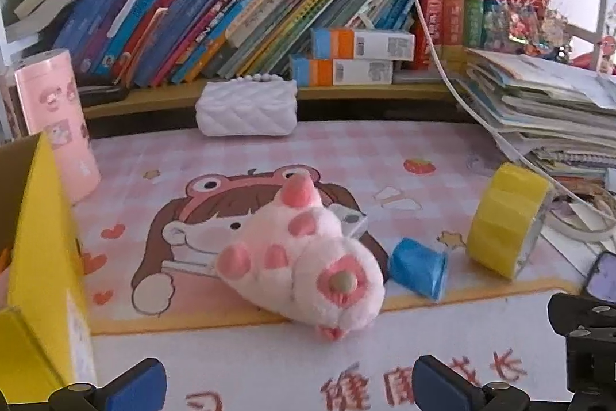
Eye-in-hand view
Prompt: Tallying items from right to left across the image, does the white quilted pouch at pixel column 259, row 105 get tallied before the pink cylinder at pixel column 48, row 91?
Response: yes

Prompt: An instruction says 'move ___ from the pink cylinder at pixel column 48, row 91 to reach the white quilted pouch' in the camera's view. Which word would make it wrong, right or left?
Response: left

